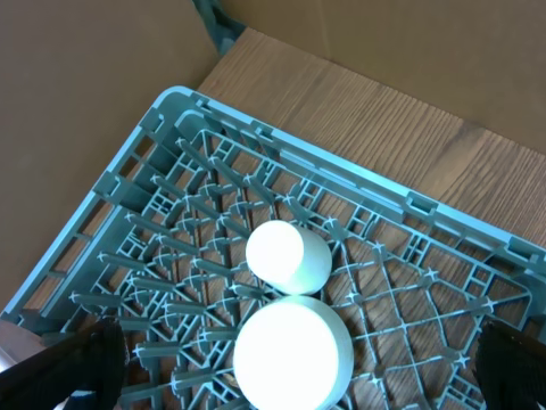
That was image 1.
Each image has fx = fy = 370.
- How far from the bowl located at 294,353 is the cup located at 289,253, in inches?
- Roughly 3.6 in.
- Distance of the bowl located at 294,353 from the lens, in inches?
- Roughly 13.2 in.
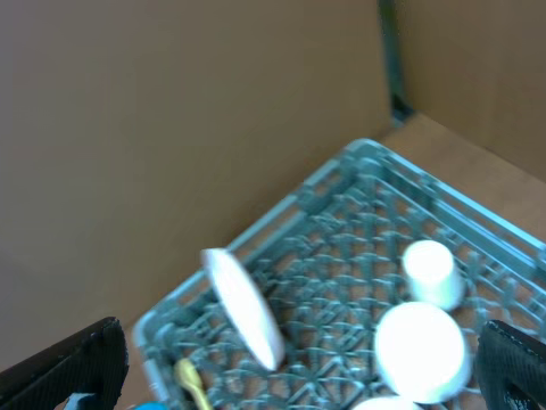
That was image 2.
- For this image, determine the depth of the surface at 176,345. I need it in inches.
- Roughly 23.9 in.
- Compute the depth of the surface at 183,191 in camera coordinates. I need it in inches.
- Roughly 23.4 in.
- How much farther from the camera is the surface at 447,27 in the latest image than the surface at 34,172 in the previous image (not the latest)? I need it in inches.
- 3.5 in.
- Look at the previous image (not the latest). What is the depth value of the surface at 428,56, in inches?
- Roughly 15.9 in.
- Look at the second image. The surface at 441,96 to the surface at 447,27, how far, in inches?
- Roughly 5.6 in.
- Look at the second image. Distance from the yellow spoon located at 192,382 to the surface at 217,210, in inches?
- Roughly 10.8 in.
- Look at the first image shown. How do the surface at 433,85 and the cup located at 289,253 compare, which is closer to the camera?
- The cup located at 289,253.
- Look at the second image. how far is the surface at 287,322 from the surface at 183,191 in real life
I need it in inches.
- Roughly 10.3 in.
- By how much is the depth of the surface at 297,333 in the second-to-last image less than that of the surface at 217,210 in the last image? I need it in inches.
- 12.3 in.
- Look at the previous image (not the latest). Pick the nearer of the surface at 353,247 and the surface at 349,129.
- The surface at 353,247.
